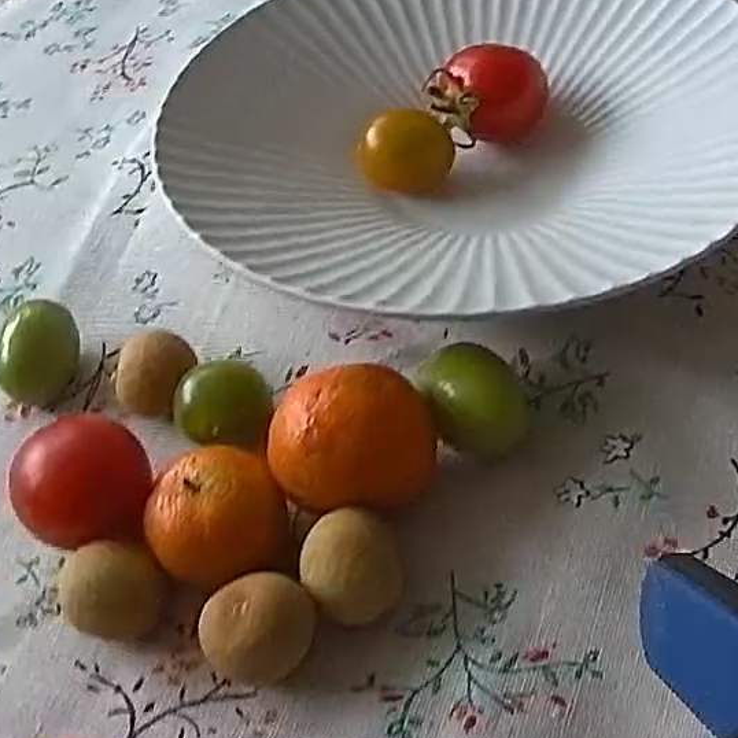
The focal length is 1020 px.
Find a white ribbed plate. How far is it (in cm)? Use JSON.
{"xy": [675, 103], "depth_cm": 31.8}
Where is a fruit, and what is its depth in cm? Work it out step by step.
Pixel: (355, 432)
Edges: (267, 442), (434, 432)
Size in pixels = √((434 − 267)² + (442 − 432)²) = 167 px
Actual size ≈ 4.0 cm
Distance from the camera = focal length × actual size / size in pixels = 1020 × 4.0 / 167 = 24.4 cm
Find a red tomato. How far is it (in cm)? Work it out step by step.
Pixel: (493, 91)
Edges: (452, 56), (537, 124)
Size in pixels = √((537 − 452)² + (124 − 56)²) = 109 px
Actual size ≈ 3.6 cm
Distance from the camera = focal length × actual size / size in pixels = 1020 × 3.6 / 109 = 33.7 cm
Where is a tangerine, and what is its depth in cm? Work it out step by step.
Pixel: (218, 519)
Edges: (147, 543), (279, 488)
Size in pixels = √((279 − 147)² + (543 − 488)²) = 143 px
Actual size ≈ 3.5 cm
Distance from the camera = focal length × actual size / size in pixels = 1020 × 3.5 / 143 = 25.0 cm
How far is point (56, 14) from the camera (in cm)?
50.3
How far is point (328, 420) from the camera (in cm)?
23.9
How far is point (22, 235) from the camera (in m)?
0.373
